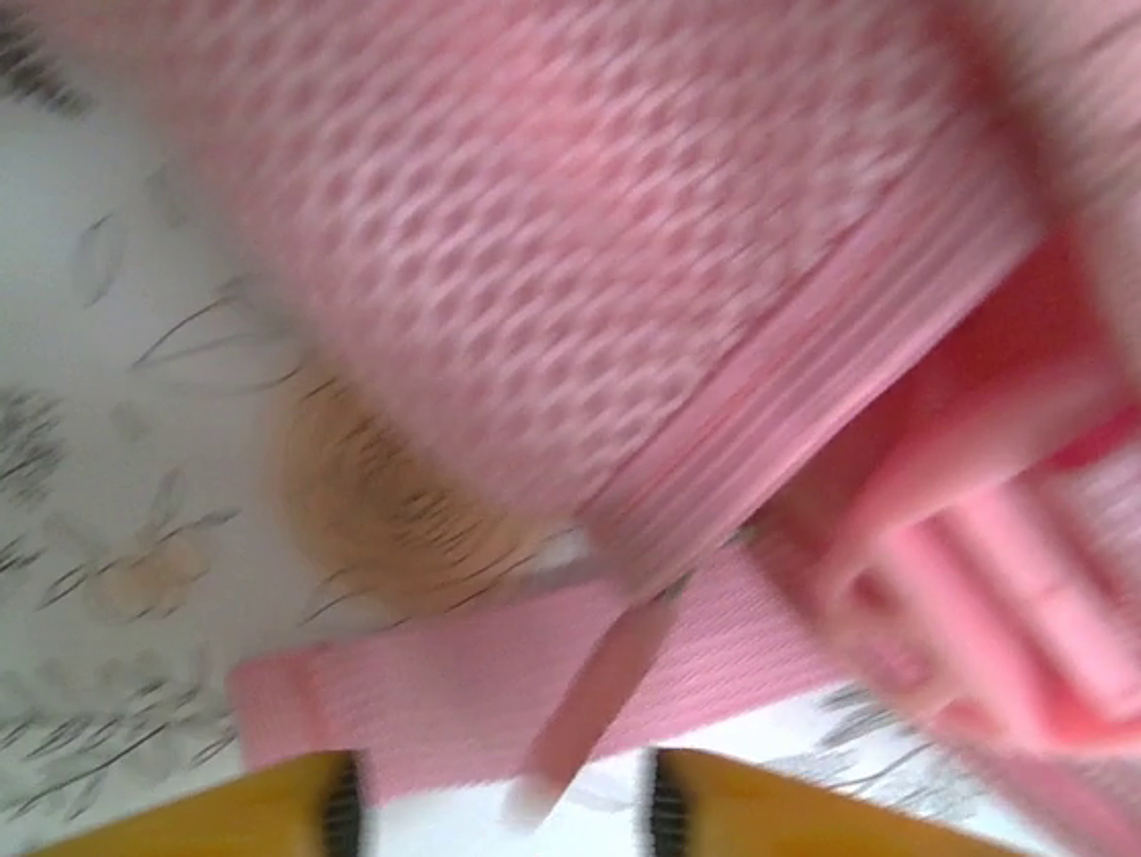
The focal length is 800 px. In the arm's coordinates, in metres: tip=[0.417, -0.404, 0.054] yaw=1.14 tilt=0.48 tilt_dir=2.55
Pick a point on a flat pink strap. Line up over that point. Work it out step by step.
Flat pink strap: pixel (445, 710)
Spot straight below the gripper: (490, 717)
Offset right in the picture ≈ -0.007 m
Offset up in the picture ≈ 0.001 m
Picture right, in the arm's axes = (cos(yaw), sin(yaw)) = (cos(1.14), sin(1.14)) = (0.418, 0.909)
Picture up, in the arm's axes = (-sin(yaw), cos(yaw)) = (-0.909, 0.418)
Move = offset right × picture right + offset up × picture up = -0.007 × (0.418, 0.909) + 0.001 × (-0.909, 0.418) = (-0.004, -0.006) m
Target = tip + move = (0.417, -0.404) + (-0.004, -0.006) = (0.413, -0.410) m
Length of the move = √((-0.004)² + (-0.006)²) = 0.007 m
Lined up before moving (within 0.02 m)? 0.007 < 0.02, so yes
